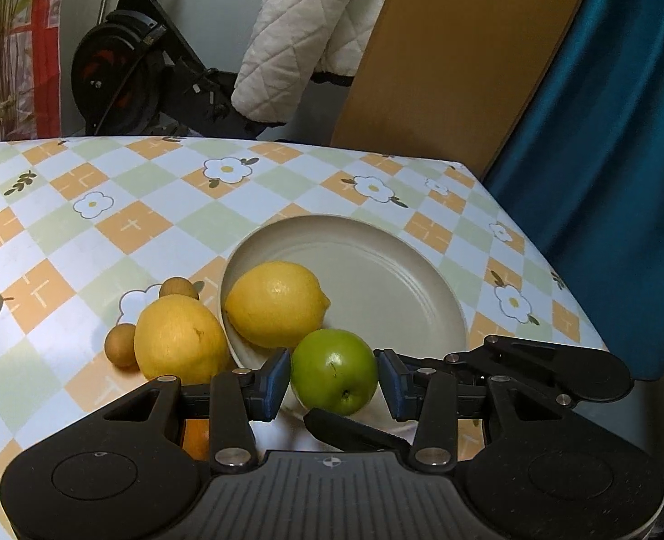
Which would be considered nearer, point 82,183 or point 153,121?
point 82,183

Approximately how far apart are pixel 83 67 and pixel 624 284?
5.348 feet

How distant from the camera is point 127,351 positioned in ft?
0.580

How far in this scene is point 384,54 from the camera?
0.510m

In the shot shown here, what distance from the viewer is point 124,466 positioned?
0.050 m

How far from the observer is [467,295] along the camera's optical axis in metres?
0.337

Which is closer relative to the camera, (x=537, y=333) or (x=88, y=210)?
(x=88, y=210)

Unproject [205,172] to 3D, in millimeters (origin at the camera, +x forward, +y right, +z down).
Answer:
(349, -140, -108)

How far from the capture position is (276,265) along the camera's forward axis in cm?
21.2

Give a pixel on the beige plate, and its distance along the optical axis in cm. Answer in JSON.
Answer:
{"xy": [386, 278], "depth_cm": 30.4}

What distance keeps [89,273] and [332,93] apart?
3.228 ft

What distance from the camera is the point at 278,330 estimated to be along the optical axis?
20.0 cm

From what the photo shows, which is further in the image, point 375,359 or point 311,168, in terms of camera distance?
point 311,168

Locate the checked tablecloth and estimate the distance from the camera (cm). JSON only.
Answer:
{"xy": [91, 241], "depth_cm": 24.1}

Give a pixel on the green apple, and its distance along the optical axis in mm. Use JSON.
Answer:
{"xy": [334, 371], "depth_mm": 147}

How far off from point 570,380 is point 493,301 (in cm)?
22.9

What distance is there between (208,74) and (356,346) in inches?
32.65

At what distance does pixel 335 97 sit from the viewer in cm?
100.8

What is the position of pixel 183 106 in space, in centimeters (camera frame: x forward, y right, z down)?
(94.7, -48.3, -53.7)

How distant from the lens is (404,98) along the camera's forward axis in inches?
22.09
